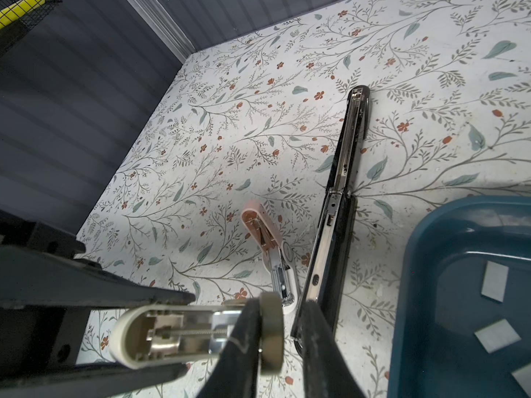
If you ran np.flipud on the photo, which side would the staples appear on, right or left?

Right

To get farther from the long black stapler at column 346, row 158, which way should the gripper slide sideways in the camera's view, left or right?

Left

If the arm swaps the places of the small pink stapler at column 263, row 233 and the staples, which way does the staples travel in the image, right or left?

Left

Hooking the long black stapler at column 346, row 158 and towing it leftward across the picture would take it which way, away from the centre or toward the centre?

Toward the centre

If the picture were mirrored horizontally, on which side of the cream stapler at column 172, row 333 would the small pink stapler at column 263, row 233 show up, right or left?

Left

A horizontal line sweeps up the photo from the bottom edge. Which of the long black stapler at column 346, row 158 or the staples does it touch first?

The staples

